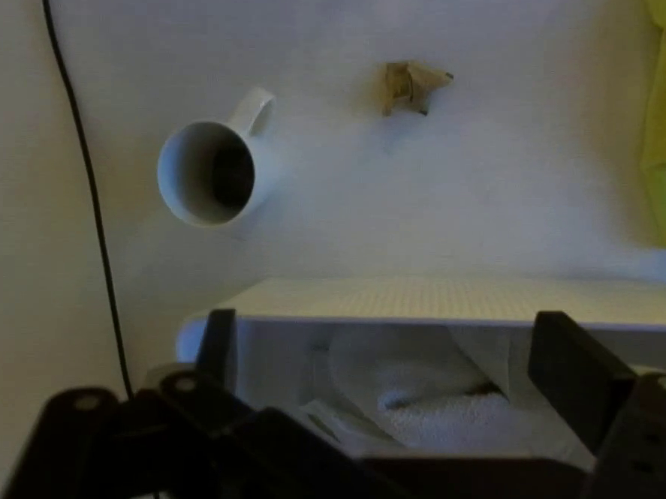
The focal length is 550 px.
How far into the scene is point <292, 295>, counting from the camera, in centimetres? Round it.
44
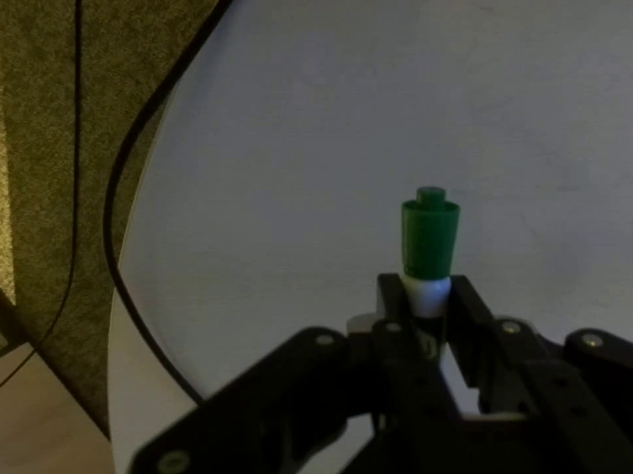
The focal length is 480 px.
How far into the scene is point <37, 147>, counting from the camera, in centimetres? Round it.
132
